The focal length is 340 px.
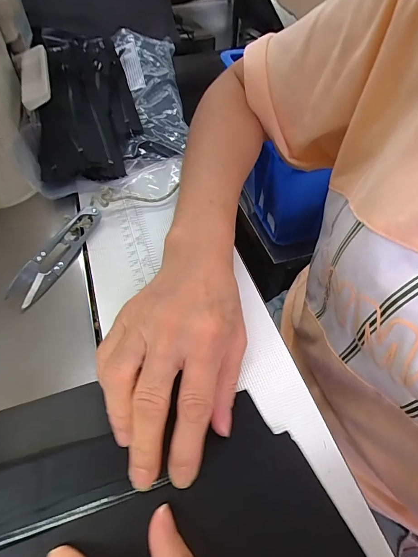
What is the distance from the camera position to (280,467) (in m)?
0.19

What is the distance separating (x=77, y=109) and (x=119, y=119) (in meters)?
0.05

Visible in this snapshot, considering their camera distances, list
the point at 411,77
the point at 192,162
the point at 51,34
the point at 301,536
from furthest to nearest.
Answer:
the point at 51,34, the point at 192,162, the point at 411,77, the point at 301,536

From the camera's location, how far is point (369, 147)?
0.25 metres

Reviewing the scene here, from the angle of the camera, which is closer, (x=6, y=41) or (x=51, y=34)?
(x=6, y=41)

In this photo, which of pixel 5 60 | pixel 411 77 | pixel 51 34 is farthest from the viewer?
pixel 51 34

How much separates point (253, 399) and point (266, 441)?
0.086 ft

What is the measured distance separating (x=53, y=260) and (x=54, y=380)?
15.6 cm

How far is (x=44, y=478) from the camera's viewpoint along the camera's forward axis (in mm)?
175

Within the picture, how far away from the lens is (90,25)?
0.47 m

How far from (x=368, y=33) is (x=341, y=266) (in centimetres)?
15.0

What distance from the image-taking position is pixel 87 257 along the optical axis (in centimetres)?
27.7

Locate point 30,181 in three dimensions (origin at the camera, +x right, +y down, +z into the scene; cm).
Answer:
(-15.6, -8.5, 29.6)

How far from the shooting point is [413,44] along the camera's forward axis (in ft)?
0.66

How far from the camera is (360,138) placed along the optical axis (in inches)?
9.85

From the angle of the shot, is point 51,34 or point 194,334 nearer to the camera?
point 194,334

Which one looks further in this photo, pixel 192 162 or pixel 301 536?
pixel 192 162

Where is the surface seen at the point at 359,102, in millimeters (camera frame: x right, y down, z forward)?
(106, -123, 238)

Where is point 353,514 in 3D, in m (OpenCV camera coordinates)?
(0.075, 0.123, 0.174)

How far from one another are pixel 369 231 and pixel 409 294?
44 millimetres

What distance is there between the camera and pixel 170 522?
0.527ft

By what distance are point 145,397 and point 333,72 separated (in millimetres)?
251

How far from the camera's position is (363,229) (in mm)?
213
